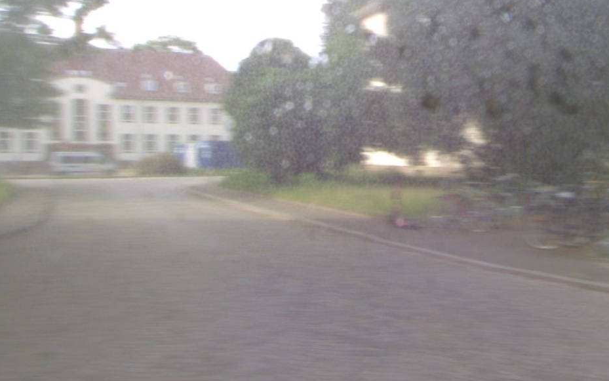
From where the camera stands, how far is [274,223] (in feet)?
52.1

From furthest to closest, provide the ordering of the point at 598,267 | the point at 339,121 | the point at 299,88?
the point at 339,121 → the point at 299,88 → the point at 598,267

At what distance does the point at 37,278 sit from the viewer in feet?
29.3

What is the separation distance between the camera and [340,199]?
67.6 feet

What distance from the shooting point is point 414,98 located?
65.3ft

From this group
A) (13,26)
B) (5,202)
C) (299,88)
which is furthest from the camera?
(13,26)

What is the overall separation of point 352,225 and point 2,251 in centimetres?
728

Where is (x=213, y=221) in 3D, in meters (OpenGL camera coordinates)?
(-2.19, -0.72, -16.28)

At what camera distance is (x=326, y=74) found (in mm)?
27859

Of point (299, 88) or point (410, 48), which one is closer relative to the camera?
point (410, 48)

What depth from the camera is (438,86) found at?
1927 cm

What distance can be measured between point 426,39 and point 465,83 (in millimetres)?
2150

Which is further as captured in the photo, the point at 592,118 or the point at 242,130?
the point at 242,130

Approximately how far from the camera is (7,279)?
8.97m

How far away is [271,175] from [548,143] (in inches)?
592

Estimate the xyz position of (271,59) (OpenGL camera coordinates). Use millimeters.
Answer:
(-1442, 5720, -29233)

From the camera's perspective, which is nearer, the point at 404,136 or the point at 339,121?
the point at 404,136

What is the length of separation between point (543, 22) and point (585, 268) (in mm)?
11744

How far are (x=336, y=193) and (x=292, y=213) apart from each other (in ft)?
10.3

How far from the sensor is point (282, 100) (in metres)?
27.3

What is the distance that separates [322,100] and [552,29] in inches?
434

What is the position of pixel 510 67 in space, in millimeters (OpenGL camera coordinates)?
(6143, 3496, -18458)

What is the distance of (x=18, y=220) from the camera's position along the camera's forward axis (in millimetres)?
16863
